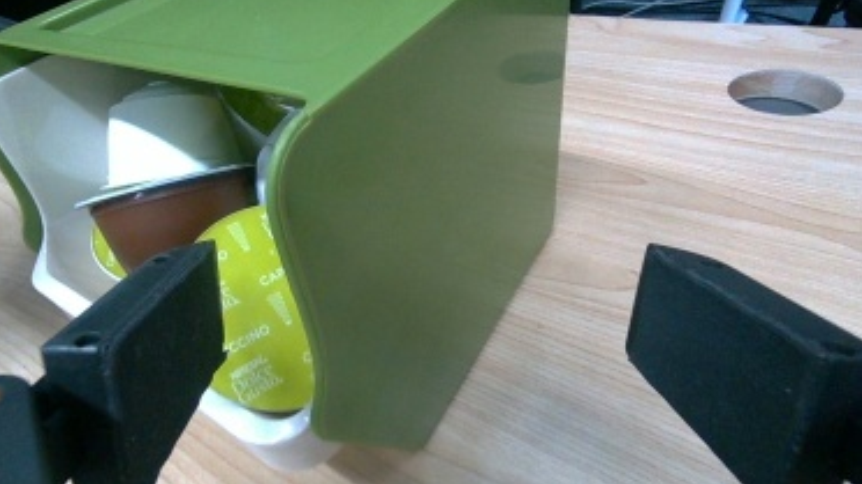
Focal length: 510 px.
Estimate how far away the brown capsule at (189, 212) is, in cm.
14.0
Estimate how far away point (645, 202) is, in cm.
23.1
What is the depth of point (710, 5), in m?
1.589
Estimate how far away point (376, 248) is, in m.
0.108
